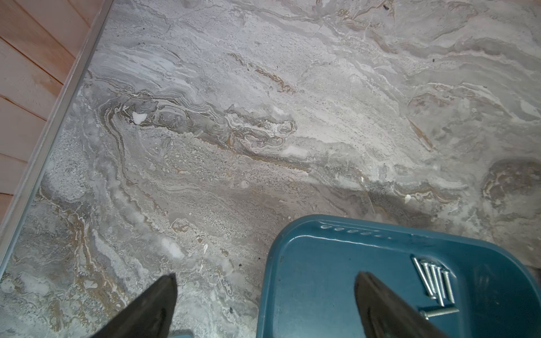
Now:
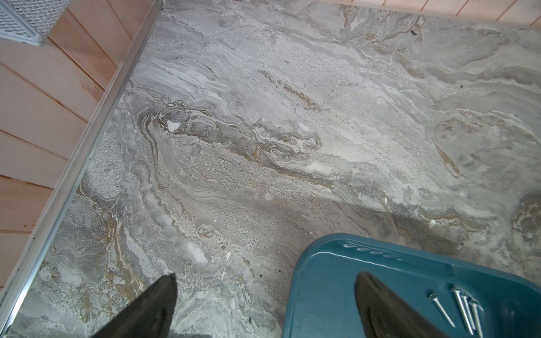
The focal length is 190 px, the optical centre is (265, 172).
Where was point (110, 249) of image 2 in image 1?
[78, 252]
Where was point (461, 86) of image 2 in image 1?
[433, 60]
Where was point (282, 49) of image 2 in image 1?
[252, 30]
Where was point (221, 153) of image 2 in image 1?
[193, 143]
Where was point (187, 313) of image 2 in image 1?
hidden
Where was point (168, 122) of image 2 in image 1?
[133, 113]
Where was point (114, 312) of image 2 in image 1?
[88, 317]
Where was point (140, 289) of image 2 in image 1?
[114, 291]
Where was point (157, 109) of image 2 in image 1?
[120, 101]
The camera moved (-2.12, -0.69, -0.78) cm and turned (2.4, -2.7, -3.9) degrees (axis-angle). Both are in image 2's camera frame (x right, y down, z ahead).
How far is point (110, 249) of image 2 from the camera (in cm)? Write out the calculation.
Match in image 1: (78, 252)
Lens distortion: small
Without the rotation = (78, 252) rotated by (-2.4, 2.7, 3.9) degrees = (87, 245)
Disparity in x = 87 - 110 = -23 px
Pixels from centre = 87 - 265 = -178 px
Depth = (focal length * move right - pixels from centre * move ahead) / disparity = (190 * (-2.12) - (-178) * (-0.78)) / (-23) = (-402.8 - 138.84) / (-23) = -541.64 / (-23) = 23.5 cm
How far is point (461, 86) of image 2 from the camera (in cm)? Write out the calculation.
Match in image 1: (433, 60)
Lens distortion: small, but non-square pixels can throw off triangulation
Depth ≈ 30.5 cm
